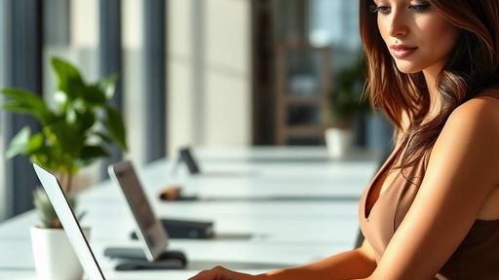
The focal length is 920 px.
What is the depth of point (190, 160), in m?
4.348
